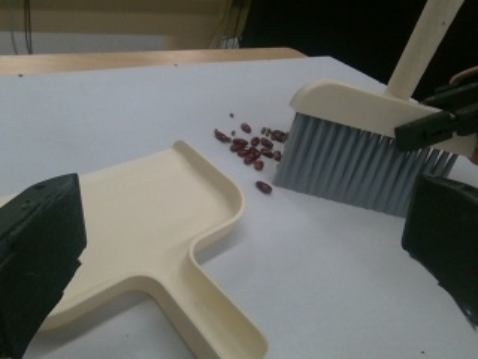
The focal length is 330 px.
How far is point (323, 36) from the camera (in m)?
1.184
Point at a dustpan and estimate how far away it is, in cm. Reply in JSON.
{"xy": [163, 204], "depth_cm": 23.8}
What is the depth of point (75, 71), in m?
0.379
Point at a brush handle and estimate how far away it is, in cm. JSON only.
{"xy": [432, 26], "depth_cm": 23.5}
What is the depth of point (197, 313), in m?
0.179
